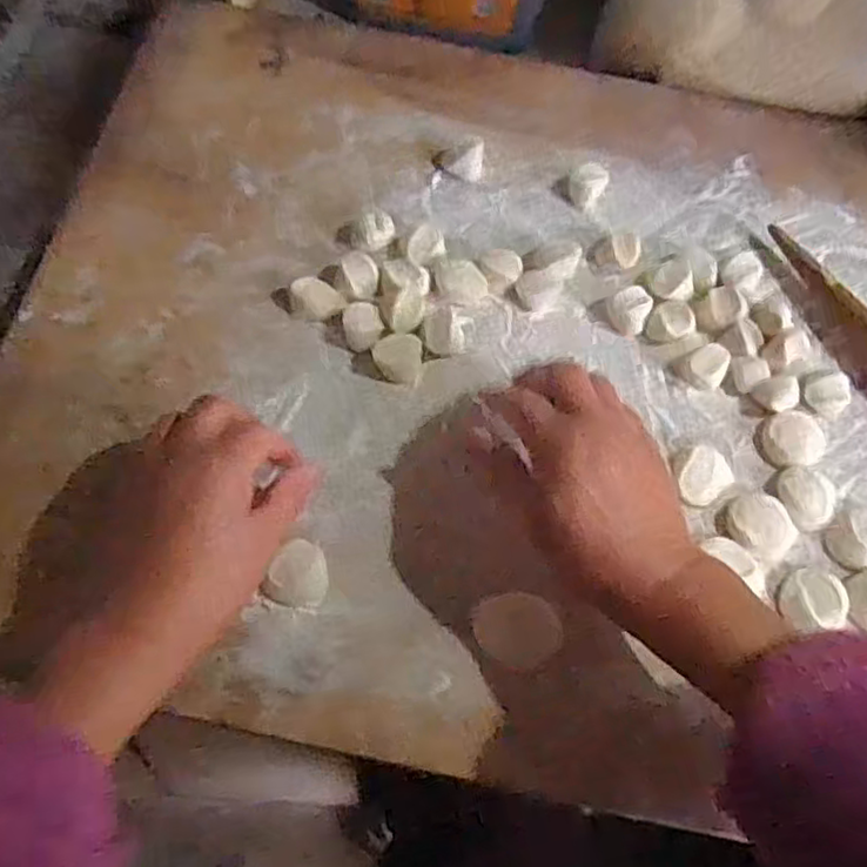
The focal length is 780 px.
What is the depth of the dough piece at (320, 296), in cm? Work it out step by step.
Edges: (288, 301), (346, 301)
Real size ≈ 3.5 cm
Size in pixels = 346 − 288 = 58 px
Distance from the camera = focal length × real size / size in pixels = 780 × 3.5 / 58 = 47.1 cm
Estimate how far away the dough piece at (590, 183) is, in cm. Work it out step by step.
Edges: (588, 162), (588, 210)
Real size ≈ 3.2 cm
Size in pixels = 210 − 162 = 48 px
Distance from the camera = focal length × real size / size in pixels = 780 × 3.2 / 48 = 52.0 cm
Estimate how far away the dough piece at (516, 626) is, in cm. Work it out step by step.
Edges: (472, 631), (564, 631)
Real size ≈ 4.9 cm
Size in pixels = 564 − 472 = 92 px
Distance from the camera = focal length × real size / size in pixels = 780 × 4.9 / 92 = 41.5 cm
